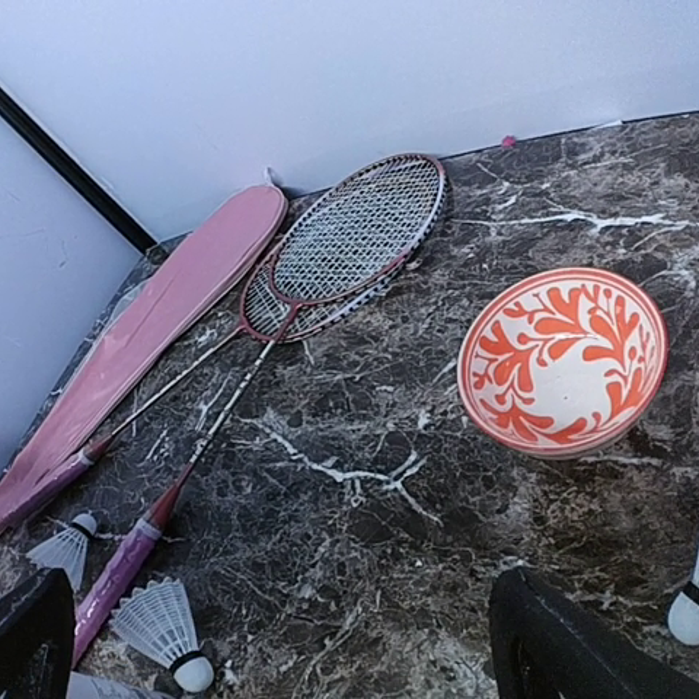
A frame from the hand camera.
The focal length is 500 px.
Question: The white shuttlecock seen at (x=153, y=619): lateral and vertical shift needed to align the TCP in centimeters? Leave out the unit. Count right and up as positive.
Answer: [-8.8, -20.9]

Question: Distance the end effector must still advance to come level with the white shuttlecock seen at (x=153, y=619) in centimeters? Leave out the unit.
Answer: 13.0

